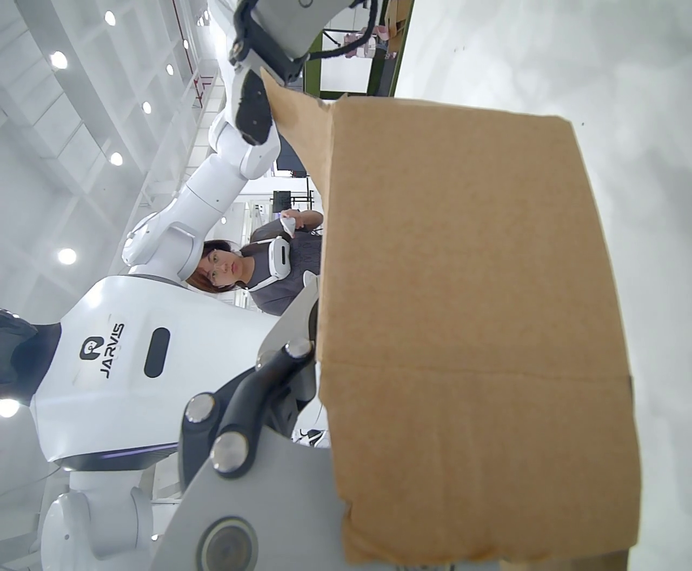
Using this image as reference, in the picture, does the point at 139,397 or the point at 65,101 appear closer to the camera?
the point at 139,397

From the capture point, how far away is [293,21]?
5.55 inches

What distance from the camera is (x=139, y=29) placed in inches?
177.43

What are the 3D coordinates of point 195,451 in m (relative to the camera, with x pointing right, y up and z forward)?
(-0.035, -0.046, 0.061)

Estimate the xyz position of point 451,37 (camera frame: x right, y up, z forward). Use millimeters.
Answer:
(163, 329, 337)

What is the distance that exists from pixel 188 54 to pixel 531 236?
8.651m

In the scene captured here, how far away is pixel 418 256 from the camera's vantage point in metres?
0.062

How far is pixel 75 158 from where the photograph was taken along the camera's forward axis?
375.6 centimetres

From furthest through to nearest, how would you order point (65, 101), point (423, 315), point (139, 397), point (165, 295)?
point (65, 101), point (165, 295), point (139, 397), point (423, 315)

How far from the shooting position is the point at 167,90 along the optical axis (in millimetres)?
5504

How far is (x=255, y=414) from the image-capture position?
0.207ft

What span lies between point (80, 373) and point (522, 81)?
60.8 centimetres

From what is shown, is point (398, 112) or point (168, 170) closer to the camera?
point (398, 112)

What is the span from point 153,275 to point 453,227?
0.552m

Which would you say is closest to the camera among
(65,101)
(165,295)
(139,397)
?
(139,397)

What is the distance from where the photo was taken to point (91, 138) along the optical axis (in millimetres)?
4028

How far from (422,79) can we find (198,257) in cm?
55.6

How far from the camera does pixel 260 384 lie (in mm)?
70

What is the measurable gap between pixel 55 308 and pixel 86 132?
286.2 cm

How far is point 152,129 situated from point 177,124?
2.389 ft

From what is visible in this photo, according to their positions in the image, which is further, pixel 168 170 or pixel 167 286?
pixel 168 170

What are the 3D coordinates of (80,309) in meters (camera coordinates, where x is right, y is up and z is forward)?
(-0.391, -0.060, 0.371)

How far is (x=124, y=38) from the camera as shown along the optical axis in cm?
423.6
